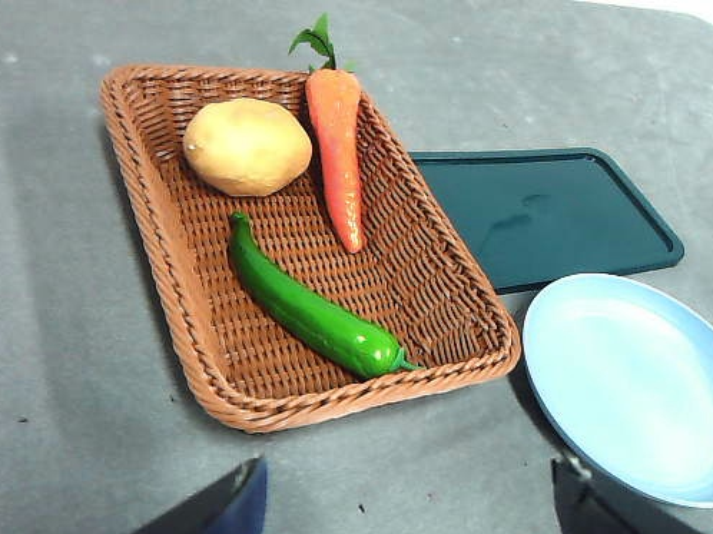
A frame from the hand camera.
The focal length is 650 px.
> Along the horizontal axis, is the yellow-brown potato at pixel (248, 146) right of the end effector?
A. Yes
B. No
B
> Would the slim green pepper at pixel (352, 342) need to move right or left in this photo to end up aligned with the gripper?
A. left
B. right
B
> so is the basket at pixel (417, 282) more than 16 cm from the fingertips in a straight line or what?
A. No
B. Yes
B
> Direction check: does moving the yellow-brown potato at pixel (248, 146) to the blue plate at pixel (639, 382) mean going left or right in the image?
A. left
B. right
B
